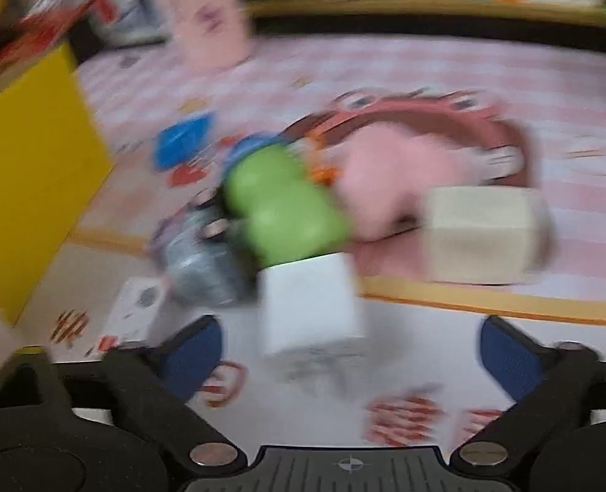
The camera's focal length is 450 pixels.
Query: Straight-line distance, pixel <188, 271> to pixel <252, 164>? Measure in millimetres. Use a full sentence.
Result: distance from pixel <188, 271> to pixel <252, 164> is roughly 62 millimetres
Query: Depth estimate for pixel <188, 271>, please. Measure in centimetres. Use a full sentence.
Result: The distance between the lens and pixel <188, 271> is 21.9 centimetres.
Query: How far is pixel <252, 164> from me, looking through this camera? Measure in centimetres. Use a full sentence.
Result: The depth of pixel <252, 164> is 22.9 centimetres.
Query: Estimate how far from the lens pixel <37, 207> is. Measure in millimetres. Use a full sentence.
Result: The distance from the camera to pixel <37, 207> is 284 millimetres.
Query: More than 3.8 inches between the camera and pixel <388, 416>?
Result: Yes
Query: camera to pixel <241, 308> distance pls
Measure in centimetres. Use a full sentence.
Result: The distance between the lens and pixel <241, 308> is 23.9 centimetres.
